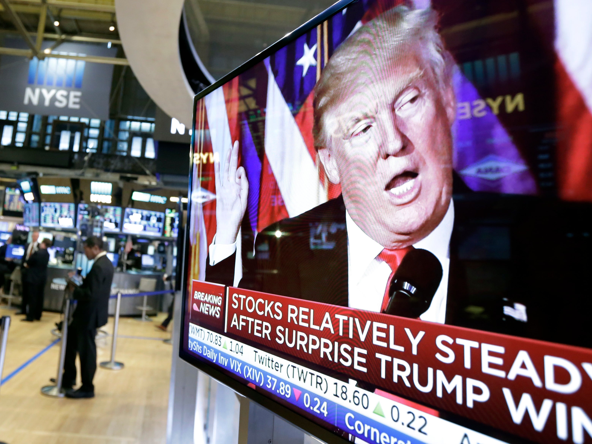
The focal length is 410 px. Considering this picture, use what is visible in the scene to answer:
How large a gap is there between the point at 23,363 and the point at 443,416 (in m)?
6.00

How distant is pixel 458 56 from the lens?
0.83 metres

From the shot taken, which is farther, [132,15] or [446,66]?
[132,15]

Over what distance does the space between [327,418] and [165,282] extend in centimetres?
944

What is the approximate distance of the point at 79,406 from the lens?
410 cm

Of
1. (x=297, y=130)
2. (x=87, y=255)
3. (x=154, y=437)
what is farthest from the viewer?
(x=87, y=255)

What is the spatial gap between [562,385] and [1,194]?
21.6 metres

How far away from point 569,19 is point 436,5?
11.6 inches

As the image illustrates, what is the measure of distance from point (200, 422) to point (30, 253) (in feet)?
24.9

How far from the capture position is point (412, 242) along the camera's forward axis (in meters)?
0.91

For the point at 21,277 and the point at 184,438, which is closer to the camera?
the point at 184,438

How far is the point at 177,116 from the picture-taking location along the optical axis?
16.1ft

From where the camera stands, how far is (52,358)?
565 cm

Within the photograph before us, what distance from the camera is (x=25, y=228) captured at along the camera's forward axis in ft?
45.1

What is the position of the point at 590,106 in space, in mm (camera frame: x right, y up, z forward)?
(469, 184, 641)

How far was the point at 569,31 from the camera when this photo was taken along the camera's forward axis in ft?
2.23

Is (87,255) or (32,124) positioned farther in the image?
(32,124)

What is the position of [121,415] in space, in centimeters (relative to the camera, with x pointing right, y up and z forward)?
(-165, -183, 395)

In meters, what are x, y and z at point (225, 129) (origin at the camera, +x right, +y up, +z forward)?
(-0.28, 0.37, 1.64)

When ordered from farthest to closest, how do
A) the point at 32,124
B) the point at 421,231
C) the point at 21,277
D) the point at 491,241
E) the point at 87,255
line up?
1. the point at 32,124
2. the point at 21,277
3. the point at 87,255
4. the point at 421,231
5. the point at 491,241

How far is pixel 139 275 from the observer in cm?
972

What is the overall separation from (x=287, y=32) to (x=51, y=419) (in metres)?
4.10

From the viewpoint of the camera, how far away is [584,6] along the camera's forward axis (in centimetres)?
67
